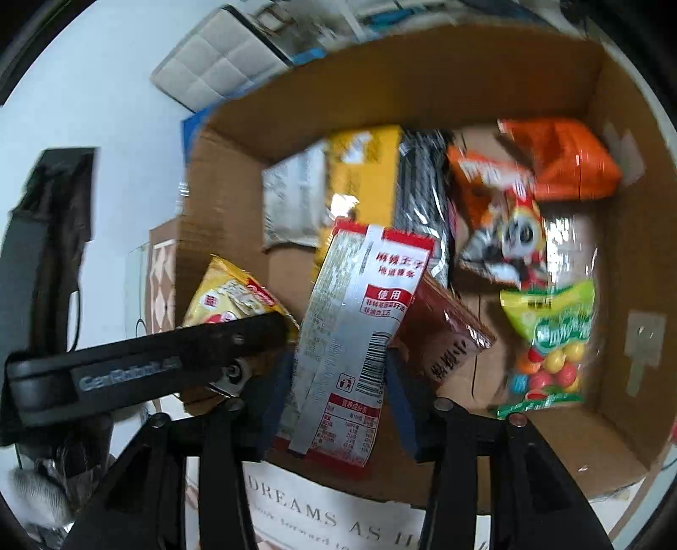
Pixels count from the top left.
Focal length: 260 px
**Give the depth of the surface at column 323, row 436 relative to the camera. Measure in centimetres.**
11.7 cm

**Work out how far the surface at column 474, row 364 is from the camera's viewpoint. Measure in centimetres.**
16.7 cm

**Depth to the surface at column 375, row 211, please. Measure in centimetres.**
17.0 cm

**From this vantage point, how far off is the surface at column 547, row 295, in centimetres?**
12.2 cm

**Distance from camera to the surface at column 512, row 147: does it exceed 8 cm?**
Yep

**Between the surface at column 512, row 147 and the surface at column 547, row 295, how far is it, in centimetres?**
12.1 cm

